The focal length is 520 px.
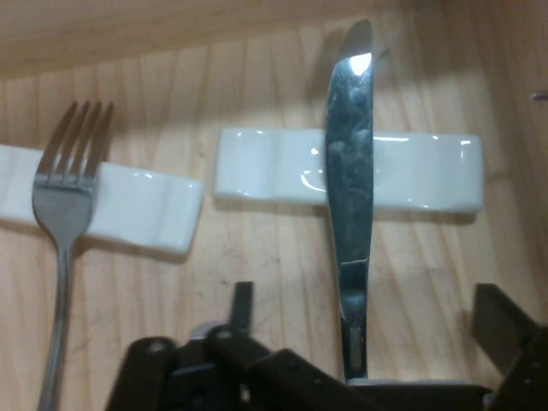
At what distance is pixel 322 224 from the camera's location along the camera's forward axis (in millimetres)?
226

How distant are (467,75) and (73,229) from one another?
7.34 inches

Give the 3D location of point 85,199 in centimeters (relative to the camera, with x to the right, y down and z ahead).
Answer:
(-8.3, -0.2, 22.8)

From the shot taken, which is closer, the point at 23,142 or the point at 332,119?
the point at 332,119

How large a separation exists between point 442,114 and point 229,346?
6.07 inches

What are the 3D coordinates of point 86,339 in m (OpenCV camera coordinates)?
(-0.082, 0.059, 0.228)

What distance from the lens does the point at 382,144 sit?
22.1 cm

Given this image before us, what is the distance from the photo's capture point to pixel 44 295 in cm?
23.5

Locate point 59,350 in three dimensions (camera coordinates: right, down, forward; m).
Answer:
(-0.093, 0.063, 0.226)

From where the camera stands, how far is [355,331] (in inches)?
8.27

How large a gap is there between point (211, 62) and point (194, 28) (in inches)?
0.72

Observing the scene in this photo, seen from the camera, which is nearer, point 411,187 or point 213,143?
point 411,187

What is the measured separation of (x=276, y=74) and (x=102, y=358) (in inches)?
5.88

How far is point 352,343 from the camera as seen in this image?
20.9 cm

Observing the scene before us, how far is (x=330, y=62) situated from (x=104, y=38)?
0.334ft

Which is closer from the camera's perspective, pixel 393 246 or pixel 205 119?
pixel 393 246

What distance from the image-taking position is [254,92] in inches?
9.51

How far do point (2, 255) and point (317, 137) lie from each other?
0.503 ft

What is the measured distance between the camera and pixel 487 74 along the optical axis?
230mm

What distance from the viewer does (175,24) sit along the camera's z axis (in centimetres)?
22.9

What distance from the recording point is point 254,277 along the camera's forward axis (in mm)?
225
